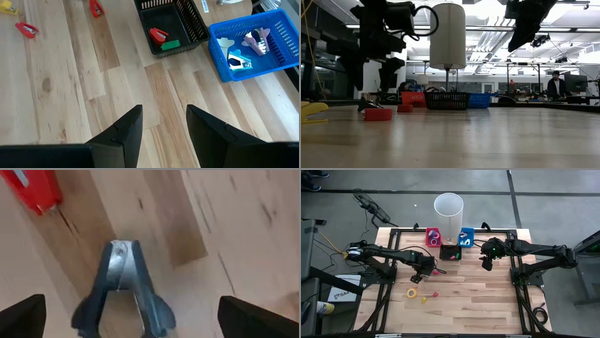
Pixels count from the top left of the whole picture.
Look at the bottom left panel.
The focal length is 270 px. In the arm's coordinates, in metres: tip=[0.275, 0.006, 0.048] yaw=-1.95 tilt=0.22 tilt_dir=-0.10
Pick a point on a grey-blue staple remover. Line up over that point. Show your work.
Grey-blue staple remover: pixel (119, 267)
Where the gripper would land: (133, 294)
Gap right in the image: about -0.008 m
Gap up in the image: about 0.014 m
Image right, in the arm's axes = (cos(yaw), sin(yaw)) = (cos(-1.95), sin(-1.95)) = (-0.370, -0.929)
Image up, in the arm's axes = (-sin(yaw), cos(yaw)) = (0.929, -0.370)
Move = gap right * image right + gap up * image up = -0.008 * (-0.370, -0.929) + 0.014 * (0.929, -0.370) = (0.016, 0.002) m
New position = tip + move = (0.275, 0.006) + (0.016, 0.002) = (0.291, 0.008) m
Length of the move = sqrt(0.016^2 + 0.002^2) = 0.016 m
Lined up before the move (within 0.02 m)? 0.016 < 0.02, so yes
